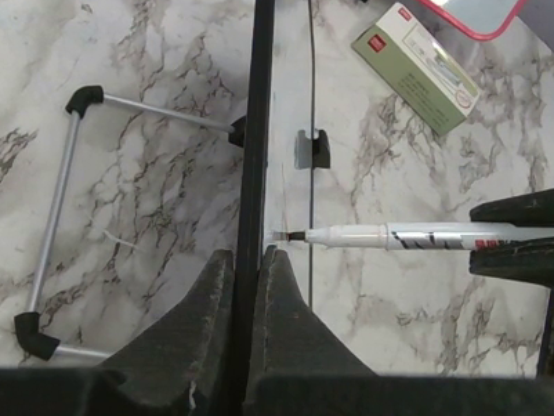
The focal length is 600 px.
What's the depth to the surface at (166,369), in millimetres? No need to be exact.

Somewhere near 79 mm.

What's the depth to the surface at (53,252), in millimetres? No need to be exact.

Somewhere near 303 mm.

What's the depth to the small carton at (416,71), in millimetres? No need to be exact.

Somewhere near 492 mm.

What's the depth to the surface at (178,84), in millimetres? No need to be exact.

Somewhere near 391 mm.

What's the depth to the surface at (545,104), in millimetres? No need to be exact.

Somewhere near 651 mm.

